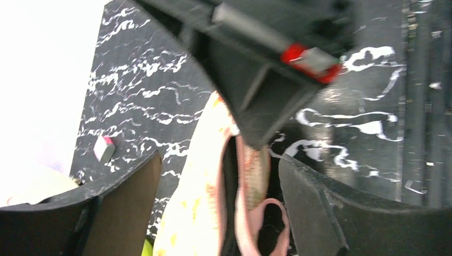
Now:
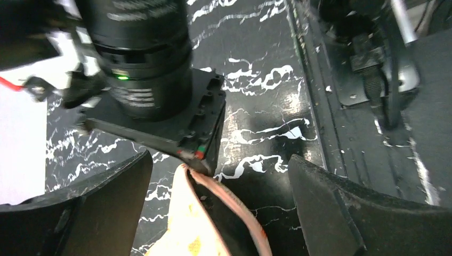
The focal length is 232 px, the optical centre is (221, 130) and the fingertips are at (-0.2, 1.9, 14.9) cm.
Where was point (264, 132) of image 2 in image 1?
[332, 117]
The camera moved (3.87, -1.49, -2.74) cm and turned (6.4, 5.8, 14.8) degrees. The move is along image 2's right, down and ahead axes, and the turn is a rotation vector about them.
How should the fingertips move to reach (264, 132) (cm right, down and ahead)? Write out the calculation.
Match in image 1: (332, 117)
Lens distortion: small
With the camera's turn undone = (332, 117) rotated by (-6.4, -5.8, -14.8) degrees = (301, 119)
Disparity in x = 301 - 264 = 37 px
Pixels from centre = 301 - 221 = 80 px
Depth = (focal length * move right - pixels from centre * move ahead) / disparity = (232 * 3.87 - 80 * (-2.74)) / 37 = (897.84 - (-219.2)) / 37 = 1117.04 / 37 = 30.2 cm
Right of the camera = (x - centre x) * depth / focal length = (264 - 221) * 30.2 / 232 = 5.6 cm
Down from the camera = (y - centre y) * depth / focal length = (132 - 130) * 30.2 / 232 = 0.3 cm
Offset = (right, down, depth) - fingertips = (5.6, 0.3, 30.2) - (-0.2, 1.9, 14.9) = (5.8, -1.6, 15.3) cm
Between the fingers? no
